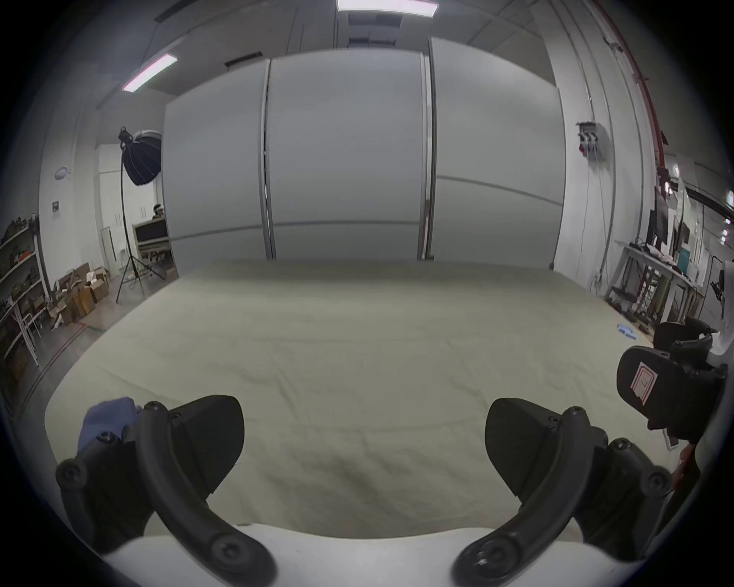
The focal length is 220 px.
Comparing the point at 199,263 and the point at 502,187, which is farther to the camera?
the point at 199,263

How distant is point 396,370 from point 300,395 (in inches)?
6.96

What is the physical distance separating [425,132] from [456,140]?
20.0 centimetres

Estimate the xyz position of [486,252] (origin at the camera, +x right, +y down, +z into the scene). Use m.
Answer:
(0.830, -0.291, 1.353)

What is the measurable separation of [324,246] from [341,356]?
3.469ft

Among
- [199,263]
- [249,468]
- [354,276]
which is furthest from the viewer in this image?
[199,263]

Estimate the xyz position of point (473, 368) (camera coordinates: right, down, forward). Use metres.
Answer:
(0.210, 0.146, 0.378)

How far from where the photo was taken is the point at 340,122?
3.336ft

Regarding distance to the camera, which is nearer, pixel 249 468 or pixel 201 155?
pixel 249 468

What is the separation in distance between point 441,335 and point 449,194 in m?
1.072

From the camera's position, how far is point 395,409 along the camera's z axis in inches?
12.12

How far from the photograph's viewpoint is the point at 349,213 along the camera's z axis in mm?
1264

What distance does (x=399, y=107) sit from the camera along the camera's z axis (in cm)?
97.0

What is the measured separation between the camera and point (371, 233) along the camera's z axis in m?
1.323

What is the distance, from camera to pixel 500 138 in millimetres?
1009

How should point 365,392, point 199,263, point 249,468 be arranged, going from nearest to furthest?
point 249,468
point 365,392
point 199,263

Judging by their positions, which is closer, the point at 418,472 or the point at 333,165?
the point at 418,472

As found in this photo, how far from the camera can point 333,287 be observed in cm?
70.1

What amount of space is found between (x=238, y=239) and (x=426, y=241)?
1270mm

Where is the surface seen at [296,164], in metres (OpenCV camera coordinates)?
(-0.427, -0.788, 1.121)

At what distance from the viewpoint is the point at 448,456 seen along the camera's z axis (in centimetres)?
23.1

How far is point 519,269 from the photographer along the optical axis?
3.100ft

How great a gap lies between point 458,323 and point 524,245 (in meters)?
1.324
